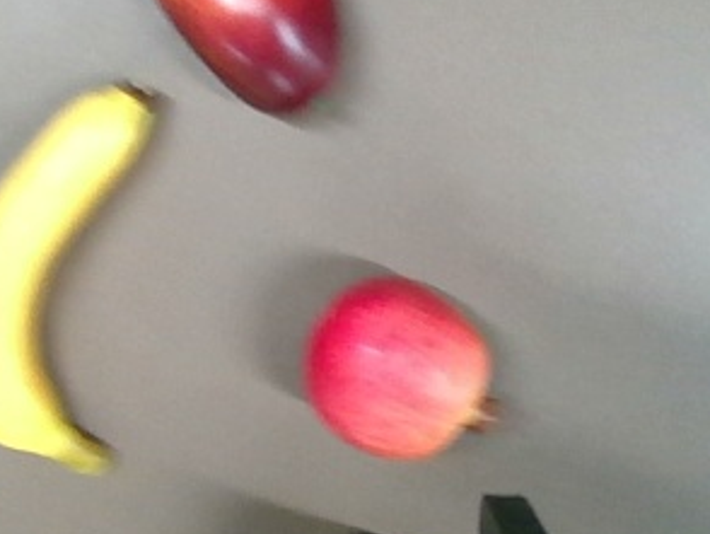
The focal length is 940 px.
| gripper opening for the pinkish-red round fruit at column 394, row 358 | 7.6 cm |
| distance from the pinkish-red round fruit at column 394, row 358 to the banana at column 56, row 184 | 16.8 cm |
